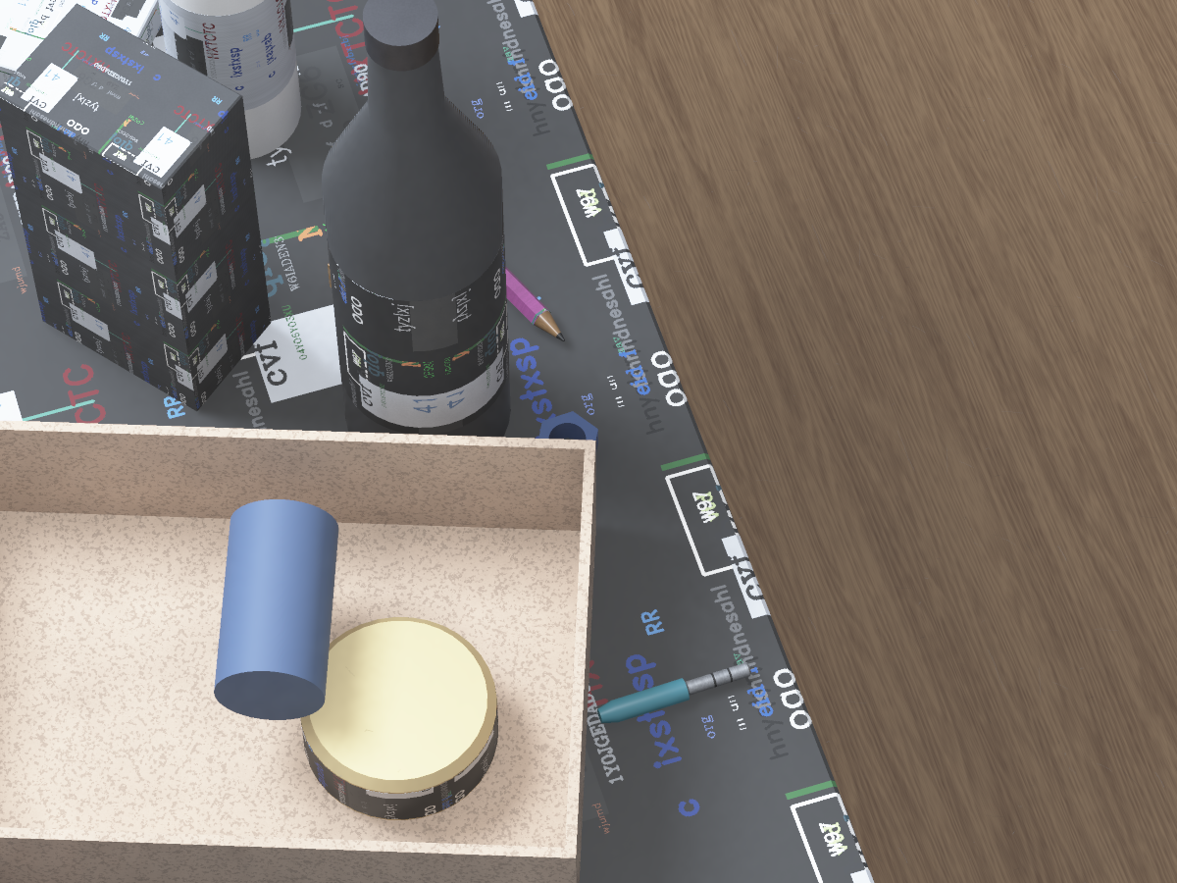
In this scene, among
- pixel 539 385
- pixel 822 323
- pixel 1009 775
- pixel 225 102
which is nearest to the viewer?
pixel 225 102

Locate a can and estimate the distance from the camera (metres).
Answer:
(402,719), 1.829 metres

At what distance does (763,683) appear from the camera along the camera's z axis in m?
1.88

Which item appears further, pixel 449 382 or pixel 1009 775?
pixel 1009 775

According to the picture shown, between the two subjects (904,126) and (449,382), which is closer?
(449,382)

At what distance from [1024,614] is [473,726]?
118.2cm

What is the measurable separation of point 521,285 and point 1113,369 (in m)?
1.16

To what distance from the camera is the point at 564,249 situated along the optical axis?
6.553 ft

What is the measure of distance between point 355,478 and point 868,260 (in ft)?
4.16

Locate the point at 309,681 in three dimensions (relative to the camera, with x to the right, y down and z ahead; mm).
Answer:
(-118, 101, 1801)

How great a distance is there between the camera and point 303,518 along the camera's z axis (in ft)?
6.01

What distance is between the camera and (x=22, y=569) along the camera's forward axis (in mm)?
1908

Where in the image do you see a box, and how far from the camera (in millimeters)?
(136, 205), 1823 millimeters

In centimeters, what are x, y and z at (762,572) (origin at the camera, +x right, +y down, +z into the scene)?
(12.1, 9.1, 297.4)

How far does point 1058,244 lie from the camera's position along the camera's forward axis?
10.213ft

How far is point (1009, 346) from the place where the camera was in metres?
3.07

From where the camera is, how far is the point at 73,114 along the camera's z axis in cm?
181.6

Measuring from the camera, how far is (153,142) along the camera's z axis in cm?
180.8

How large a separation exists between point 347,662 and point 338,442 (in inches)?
3.79
